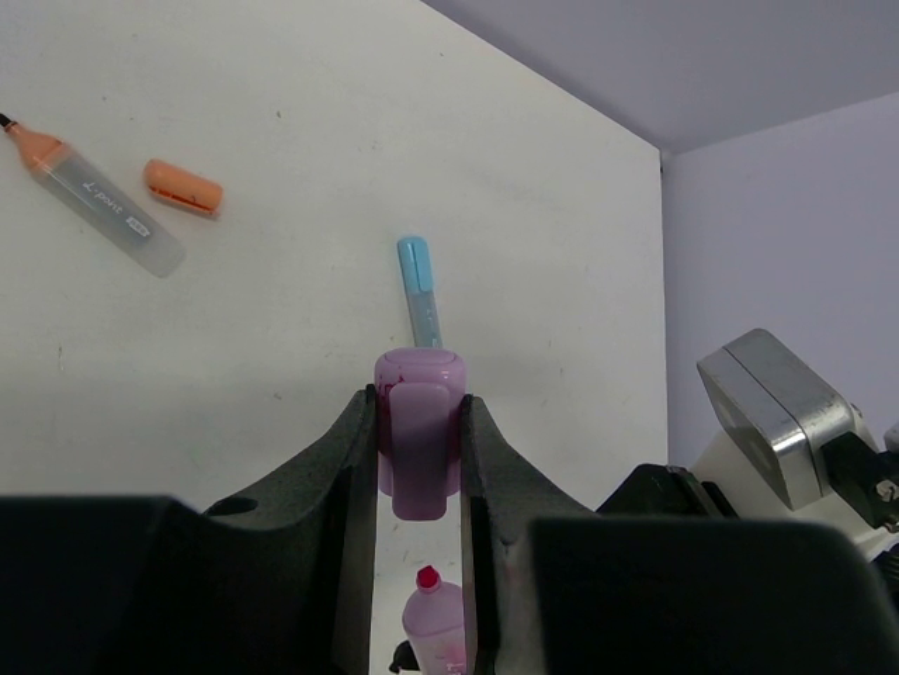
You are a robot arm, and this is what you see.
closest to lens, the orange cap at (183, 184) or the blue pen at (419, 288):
The orange cap.
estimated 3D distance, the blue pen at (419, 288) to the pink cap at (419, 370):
12 inches.
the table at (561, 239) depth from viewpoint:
24 inches.
